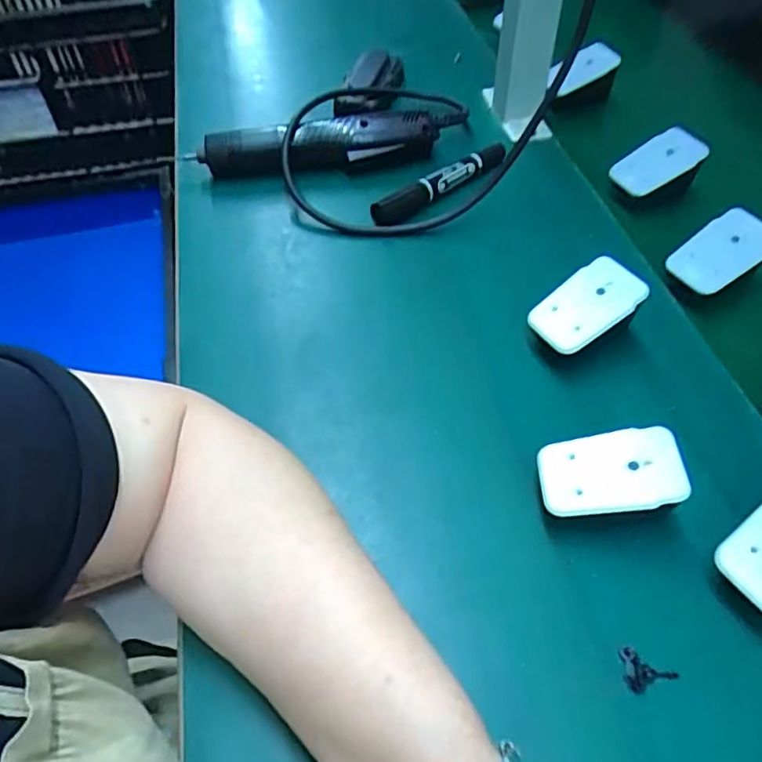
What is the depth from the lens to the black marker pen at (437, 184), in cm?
51.1
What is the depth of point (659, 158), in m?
0.49
